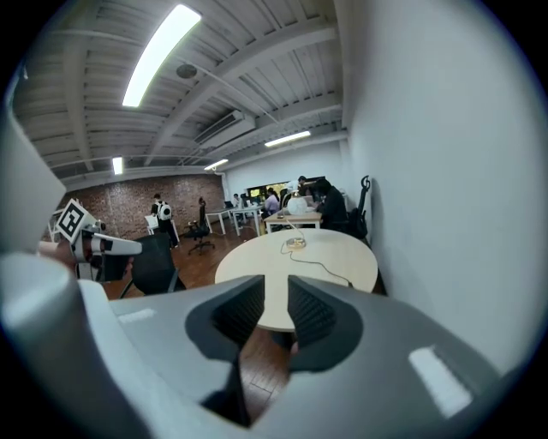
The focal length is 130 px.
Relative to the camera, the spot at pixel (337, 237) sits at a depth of 3 ft.
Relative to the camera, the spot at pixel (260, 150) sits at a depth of 14 ft.
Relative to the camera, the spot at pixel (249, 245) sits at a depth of 3 ft.
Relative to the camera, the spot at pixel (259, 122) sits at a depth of 9 ft.
